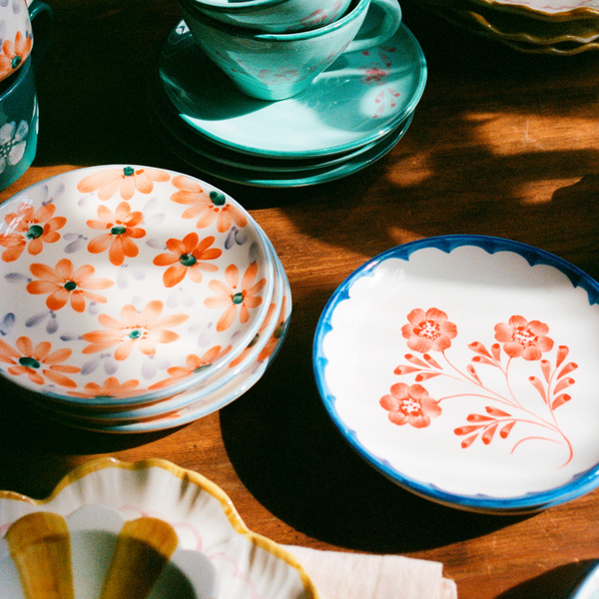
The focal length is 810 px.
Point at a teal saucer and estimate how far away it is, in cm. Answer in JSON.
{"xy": [304, 116], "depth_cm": 47.8}
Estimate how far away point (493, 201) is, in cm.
48.2
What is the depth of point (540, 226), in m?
0.47
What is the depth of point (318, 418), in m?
0.39
